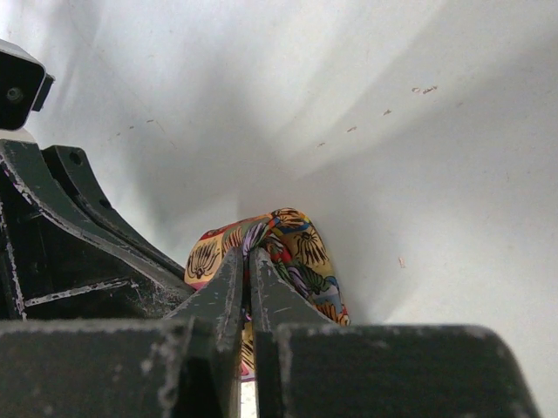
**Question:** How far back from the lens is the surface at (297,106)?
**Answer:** 16.9 cm

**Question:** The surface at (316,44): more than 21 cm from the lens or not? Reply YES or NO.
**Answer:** NO

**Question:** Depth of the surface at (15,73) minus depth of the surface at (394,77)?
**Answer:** 3.6 cm

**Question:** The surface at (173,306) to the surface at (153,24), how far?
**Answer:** 16.0 cm

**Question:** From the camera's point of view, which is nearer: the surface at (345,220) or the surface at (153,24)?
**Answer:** the surface at (345,220)

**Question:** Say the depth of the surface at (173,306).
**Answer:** 15.7 cm

